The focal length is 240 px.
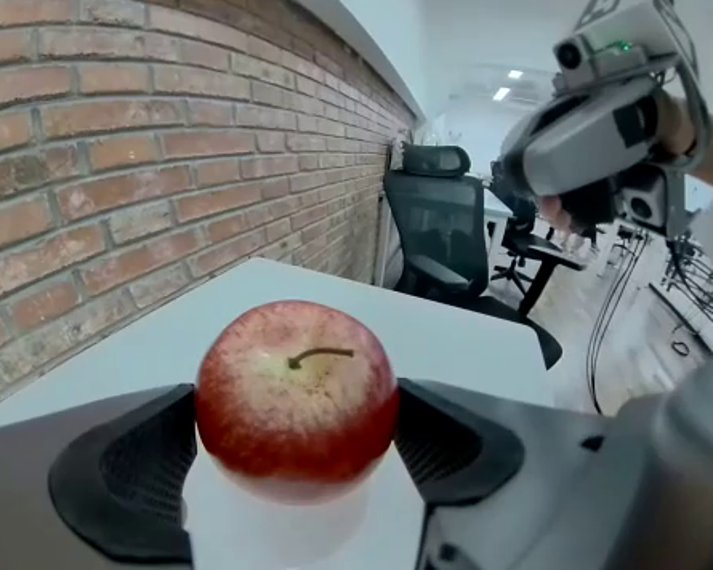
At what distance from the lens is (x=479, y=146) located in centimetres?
388.5

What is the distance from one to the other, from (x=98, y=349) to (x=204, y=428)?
377 millimetres

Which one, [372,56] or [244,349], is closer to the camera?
[244,349]

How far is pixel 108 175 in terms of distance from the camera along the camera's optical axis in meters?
0.20

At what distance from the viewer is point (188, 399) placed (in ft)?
0.20

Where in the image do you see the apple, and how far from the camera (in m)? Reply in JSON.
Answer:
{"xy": [295, 391], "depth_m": 0.059}

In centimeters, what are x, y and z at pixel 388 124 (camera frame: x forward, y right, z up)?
(147.9, 26.1, 107.9)

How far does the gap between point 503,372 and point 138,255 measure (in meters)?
0.56

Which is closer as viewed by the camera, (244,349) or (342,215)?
(244,349)

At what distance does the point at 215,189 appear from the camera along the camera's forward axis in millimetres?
396

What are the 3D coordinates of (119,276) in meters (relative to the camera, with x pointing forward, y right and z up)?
(0.255, -0.354, 0.010)

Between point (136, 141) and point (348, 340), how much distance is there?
0.42m

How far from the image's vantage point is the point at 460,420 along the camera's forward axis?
0.185ft

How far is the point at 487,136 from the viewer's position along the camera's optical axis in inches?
147.79

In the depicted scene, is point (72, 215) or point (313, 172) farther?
point (313, 172)

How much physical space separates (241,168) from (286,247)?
0.28 metres

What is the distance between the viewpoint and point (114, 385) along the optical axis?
0.20m

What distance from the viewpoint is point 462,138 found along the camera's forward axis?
13.063 ft
